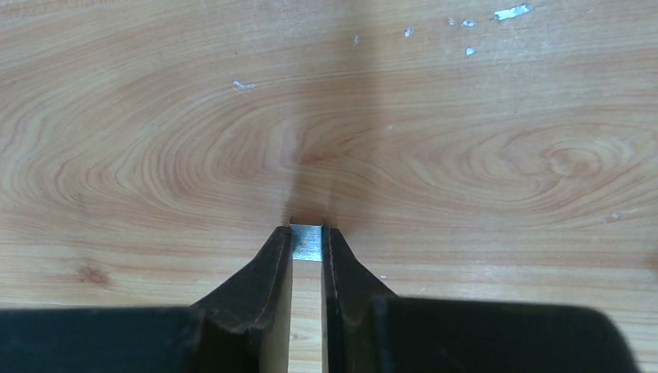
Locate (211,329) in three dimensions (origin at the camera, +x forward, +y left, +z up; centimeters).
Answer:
(4.0, 1.2, -1.5)

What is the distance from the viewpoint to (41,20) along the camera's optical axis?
0.12 meters

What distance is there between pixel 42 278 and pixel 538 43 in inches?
9.08

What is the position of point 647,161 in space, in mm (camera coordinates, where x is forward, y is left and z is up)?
(123, -95, 7)

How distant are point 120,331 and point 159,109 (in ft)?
0.38

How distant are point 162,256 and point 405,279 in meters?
0.10

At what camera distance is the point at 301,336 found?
18.2cm

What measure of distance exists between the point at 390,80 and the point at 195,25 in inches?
2.43

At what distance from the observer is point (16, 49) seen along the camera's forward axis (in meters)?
0.13

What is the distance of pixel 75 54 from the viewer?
0.418ft

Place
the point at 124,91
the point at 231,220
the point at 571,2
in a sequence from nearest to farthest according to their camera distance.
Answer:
1. the point at 571,2
2. the point at 124,91
3. the point at 231,220

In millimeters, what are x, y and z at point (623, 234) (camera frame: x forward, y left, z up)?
(136, -98, -16)

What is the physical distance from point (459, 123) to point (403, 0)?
40 mm

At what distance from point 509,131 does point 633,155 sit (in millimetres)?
37

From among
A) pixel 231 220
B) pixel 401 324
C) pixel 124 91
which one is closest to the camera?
pixel 401 324

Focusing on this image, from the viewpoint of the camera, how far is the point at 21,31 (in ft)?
0.41

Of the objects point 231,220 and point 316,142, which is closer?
point 316,142

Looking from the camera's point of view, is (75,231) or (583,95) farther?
(75,231)

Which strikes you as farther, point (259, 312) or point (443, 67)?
point (443, 67)

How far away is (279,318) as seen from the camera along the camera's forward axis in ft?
0.29

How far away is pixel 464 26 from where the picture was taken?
0.11 metres

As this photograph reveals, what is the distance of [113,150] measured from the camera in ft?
0.47

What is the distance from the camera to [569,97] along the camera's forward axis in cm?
11.6
